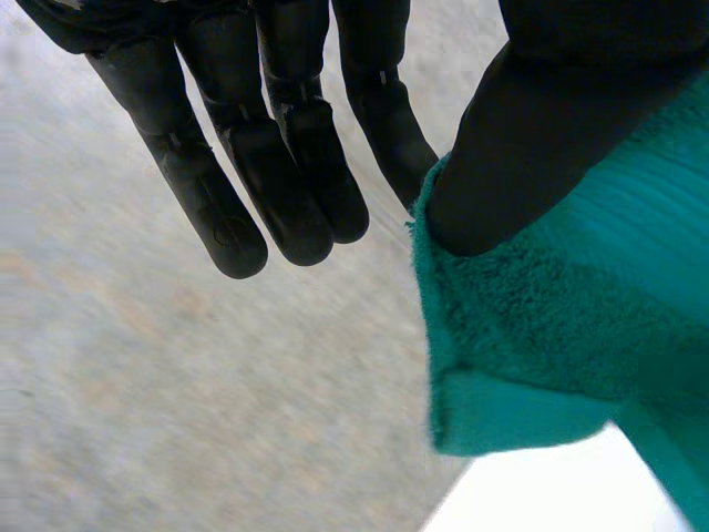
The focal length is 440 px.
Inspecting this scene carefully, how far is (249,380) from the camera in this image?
532 mm

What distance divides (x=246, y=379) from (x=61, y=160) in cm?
34.9

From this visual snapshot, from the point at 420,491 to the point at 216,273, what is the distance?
0.377 m

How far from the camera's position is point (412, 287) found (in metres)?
0.579

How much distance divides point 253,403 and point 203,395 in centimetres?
6.0

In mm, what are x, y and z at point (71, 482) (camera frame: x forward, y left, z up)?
(487, 321, -241)

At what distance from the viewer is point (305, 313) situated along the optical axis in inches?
21.72

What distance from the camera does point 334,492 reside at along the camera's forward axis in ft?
1.749

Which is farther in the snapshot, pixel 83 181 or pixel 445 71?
pixel 445 71

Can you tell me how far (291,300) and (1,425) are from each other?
349 mm

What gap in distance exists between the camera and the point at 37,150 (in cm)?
51.9

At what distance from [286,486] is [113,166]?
44.5 centimetres

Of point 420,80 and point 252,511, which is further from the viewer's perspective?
point 420,80

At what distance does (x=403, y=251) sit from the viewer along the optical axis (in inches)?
22.96

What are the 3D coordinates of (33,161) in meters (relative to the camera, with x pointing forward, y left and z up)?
(0.517, 0.386, 0.130)

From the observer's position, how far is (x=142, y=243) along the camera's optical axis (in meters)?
0.528

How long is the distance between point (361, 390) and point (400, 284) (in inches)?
5.75

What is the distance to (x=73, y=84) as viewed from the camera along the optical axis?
0.535 metres

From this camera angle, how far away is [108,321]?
512mm

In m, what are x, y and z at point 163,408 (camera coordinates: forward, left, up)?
(0.512, 0.227, -0.164)
